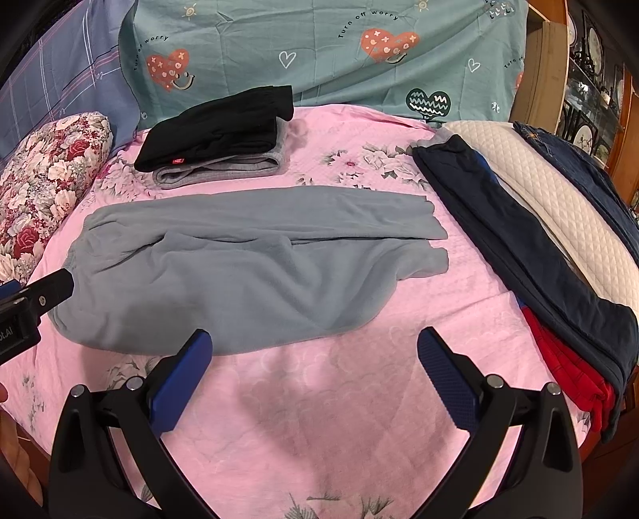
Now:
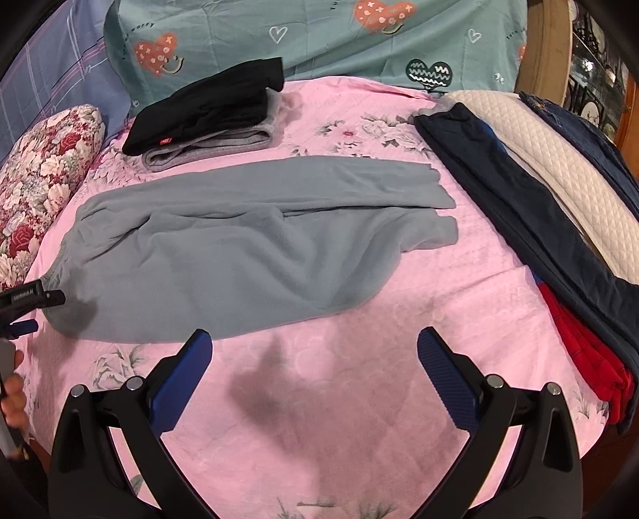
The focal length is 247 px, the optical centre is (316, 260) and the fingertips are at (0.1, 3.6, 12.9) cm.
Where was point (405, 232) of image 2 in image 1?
[401, 262]
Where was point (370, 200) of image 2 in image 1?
[369, 231]
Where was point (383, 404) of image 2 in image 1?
[379, 412]
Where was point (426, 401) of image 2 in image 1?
[416, 409]
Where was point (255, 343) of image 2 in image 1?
[266, 358]
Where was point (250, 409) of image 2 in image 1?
[263, 415]
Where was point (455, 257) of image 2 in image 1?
[444, 285]
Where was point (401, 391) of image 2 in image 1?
[395, 401]
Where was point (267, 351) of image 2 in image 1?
[277, 366]
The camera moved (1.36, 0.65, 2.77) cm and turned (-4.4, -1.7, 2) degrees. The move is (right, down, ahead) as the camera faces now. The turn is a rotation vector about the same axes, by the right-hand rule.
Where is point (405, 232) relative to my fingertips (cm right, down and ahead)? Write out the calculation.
In image 1: (401, 262)
Lens distortion: small
Without the rotation = (401, 262) rotated by (4.4, 1.7, -2) degrees = (409, 240)
Shift in y = 240 − 232 = 8 px, too small to triangulate
Estimated depth ≈ 22.5 cm
Right of the camera ≈ 8.6 cm
Down from the camera ≈ -2.7 cm
From the fingertips = (right, down, depth) − fingertips = (8.6, -2.7, 22.5) − (0.1, 3.6, 12.9) = (8.5, -6.3, 9.6) cm
Would closing now pinch that exact spot? no
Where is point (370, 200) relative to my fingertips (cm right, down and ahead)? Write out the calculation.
In image 1: (369, 231)
Lens distortion: small
Without the rotation = (369, 231) rotated by (4.4, 1.7, -2) degrees = (376, 209)
Shift in y = 209 − 200 = 9 px, too small to triangulate
Estimated depth ≈ 27.3 cm
Right of the camera ≈ 6.2 cm
Down from the camera ≈ -7.0 cm
From the fingertips = (right, down, depth) − fingertips = (6.2, -7.0, 27.3) − (0.1, 3.6, 12.9) = (6.1, -10.6, 14.4) cm
Would closing now pinch that exact spot? no
